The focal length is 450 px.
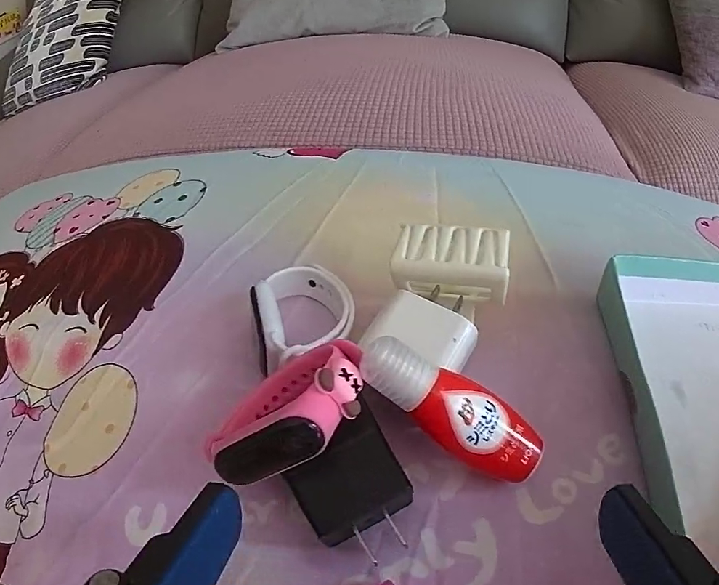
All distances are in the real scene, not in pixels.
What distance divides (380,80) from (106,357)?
0.42 m

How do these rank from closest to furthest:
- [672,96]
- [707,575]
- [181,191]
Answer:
[707,575], [181,191], [672,96]

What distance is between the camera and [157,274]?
0.26 meters

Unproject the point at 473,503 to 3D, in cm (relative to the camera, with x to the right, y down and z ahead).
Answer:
(4.2, 8.0, 15.1)

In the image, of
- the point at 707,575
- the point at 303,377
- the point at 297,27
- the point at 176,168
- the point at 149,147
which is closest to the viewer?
the point at 707,575

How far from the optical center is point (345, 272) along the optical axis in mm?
242

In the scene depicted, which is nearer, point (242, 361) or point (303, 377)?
point (303, 377)

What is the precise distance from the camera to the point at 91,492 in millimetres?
163

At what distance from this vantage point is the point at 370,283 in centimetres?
23.5

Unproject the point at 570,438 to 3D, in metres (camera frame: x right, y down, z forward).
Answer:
(0.088, 0.059, 0.163)

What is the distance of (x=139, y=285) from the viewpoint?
0.25 m

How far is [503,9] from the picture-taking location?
0.70 metres

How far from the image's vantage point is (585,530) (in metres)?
0.14

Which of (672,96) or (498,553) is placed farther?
(672,96)

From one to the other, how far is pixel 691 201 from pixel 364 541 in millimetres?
353

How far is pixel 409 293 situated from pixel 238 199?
0.564 feet

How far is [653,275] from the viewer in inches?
7.73

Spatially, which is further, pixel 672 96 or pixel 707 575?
pixel 672 96

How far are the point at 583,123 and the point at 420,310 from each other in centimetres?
38.2

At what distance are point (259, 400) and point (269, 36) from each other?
2.349 ft

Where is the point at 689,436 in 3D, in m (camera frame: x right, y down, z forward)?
(0.146, 0.059, 0.151)

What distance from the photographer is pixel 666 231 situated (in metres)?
0.26

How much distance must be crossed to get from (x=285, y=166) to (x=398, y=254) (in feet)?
0.60
